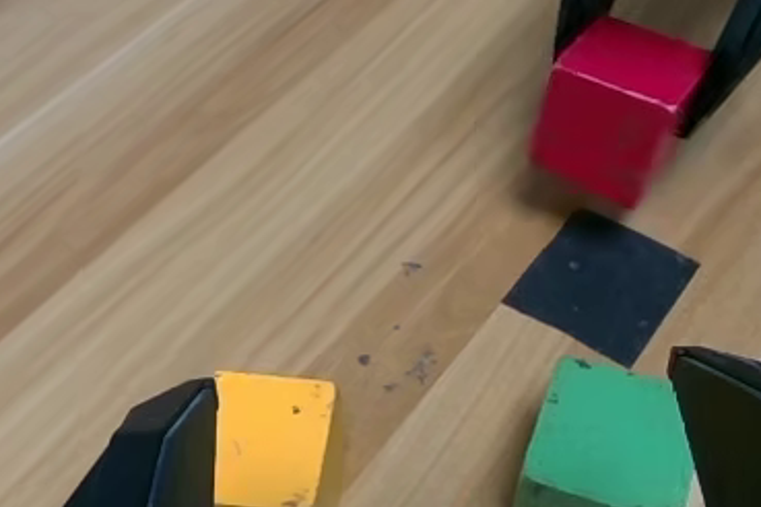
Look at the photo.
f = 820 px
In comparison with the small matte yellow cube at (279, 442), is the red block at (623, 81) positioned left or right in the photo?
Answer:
Right.
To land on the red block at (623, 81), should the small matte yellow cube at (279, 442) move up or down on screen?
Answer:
Up.
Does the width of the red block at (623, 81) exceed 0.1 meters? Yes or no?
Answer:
No.
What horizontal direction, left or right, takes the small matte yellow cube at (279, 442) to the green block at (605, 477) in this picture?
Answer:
Right.
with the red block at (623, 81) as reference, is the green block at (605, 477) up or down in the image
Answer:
Down.
